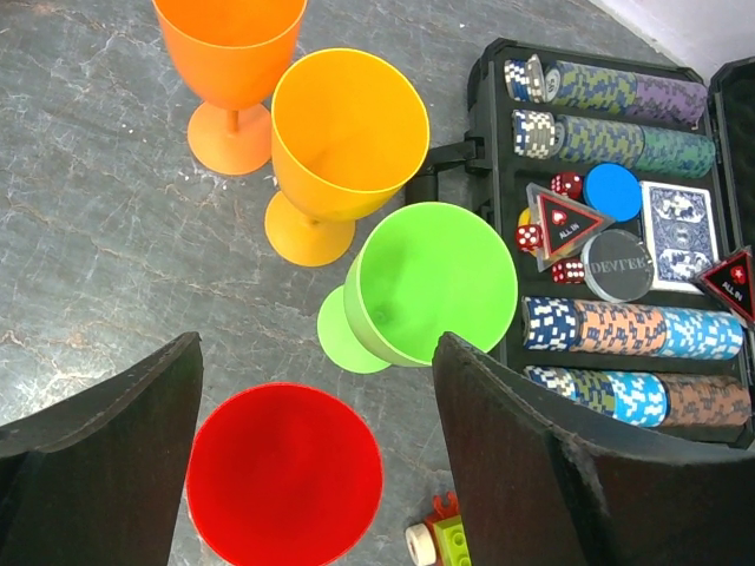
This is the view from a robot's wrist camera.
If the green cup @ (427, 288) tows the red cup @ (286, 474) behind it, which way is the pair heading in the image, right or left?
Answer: right
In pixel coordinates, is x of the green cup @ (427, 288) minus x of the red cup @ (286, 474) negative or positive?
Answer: positive
